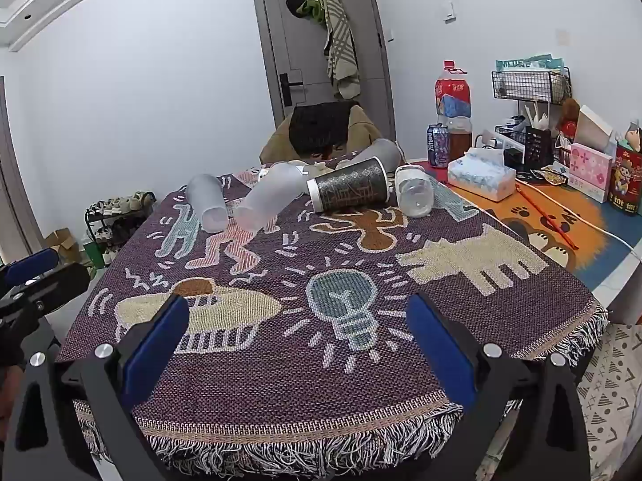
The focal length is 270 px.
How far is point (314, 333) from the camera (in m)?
0.259
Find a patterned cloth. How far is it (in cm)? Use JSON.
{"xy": [297, 368], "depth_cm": 22.1}
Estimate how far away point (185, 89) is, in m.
1.706
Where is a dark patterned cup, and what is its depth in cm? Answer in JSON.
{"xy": [356, 184], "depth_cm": 46.8}
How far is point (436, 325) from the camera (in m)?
0.079
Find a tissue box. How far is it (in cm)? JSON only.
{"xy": [479, 172], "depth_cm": 46.6}
